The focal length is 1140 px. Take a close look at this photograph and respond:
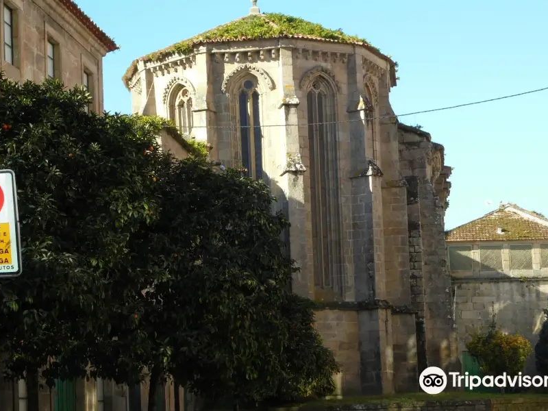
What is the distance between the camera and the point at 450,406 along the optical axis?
4108 centimetres

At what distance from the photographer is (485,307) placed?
2357 inches

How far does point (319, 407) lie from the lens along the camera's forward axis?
1583 inches

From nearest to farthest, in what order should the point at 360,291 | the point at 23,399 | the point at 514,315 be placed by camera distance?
the point at 23,399
the point at 360,291
the point at 514,315

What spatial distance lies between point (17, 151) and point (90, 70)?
12863 mm

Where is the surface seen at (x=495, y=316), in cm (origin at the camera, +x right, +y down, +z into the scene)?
(1151, 578, 5956)

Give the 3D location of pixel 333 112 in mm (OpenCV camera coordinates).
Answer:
(2487, -3896, 48052)

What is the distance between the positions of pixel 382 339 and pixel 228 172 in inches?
793

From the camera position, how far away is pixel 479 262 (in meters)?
61.1

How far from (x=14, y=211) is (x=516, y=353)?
4553 cm

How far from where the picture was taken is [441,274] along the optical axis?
4987 centimetres

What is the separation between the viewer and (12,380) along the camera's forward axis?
21135 mm

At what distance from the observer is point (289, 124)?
4626 centimetres

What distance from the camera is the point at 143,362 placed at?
75.2 feet

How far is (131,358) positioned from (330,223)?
2567 centimetres

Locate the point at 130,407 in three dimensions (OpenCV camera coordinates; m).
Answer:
(-4.24, 5.97, 33.81)

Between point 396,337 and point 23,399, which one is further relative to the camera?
point 396,337

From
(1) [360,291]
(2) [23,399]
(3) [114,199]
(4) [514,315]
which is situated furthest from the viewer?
(4) [514,315]

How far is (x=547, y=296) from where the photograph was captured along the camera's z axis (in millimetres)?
59769

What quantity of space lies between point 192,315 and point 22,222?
5876mm

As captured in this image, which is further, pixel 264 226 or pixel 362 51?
pixel 362 51

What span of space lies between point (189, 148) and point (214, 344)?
18739 millimetres

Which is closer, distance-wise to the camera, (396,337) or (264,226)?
(264,226)
